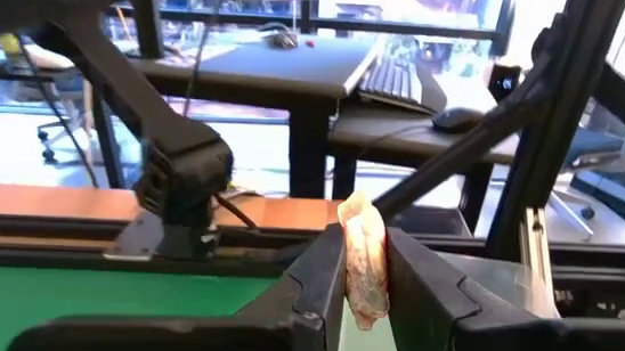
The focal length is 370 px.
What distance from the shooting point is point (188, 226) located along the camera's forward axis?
1.318 ft

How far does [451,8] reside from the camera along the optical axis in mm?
2911

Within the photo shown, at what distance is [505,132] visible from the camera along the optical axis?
0.33 metres

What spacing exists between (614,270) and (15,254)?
27.01 inches

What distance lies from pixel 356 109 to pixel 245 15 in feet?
7.86

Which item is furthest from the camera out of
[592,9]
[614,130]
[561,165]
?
[614,130]

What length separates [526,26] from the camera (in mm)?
2763

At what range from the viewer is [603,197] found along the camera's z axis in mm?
1990

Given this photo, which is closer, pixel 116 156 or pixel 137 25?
pixel 137 25

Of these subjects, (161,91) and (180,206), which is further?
(161,91)

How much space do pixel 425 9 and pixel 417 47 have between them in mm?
292

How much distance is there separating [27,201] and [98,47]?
0.29 m

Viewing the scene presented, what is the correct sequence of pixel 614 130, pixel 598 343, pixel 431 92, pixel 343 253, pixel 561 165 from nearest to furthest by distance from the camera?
pixel 598 343 → pixel 343 253 → pixel 561 165 → pixel 431 92 → pixel 614 130

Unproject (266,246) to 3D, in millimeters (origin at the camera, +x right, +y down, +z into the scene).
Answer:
(-56, 88, 455)

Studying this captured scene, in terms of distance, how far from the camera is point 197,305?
0.38m

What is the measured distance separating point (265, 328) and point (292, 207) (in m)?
0.52

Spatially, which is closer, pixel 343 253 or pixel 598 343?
pixel 598 343

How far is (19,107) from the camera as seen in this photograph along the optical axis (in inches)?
115.38

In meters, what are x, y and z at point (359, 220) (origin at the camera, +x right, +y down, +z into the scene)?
(0.014, 0.013, 0.105)

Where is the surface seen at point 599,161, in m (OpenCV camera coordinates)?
(1.383, -0.069, 1.693)

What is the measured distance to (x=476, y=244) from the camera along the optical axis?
422mm

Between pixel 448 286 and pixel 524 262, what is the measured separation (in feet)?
1.16

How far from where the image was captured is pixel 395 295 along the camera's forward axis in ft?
0.30
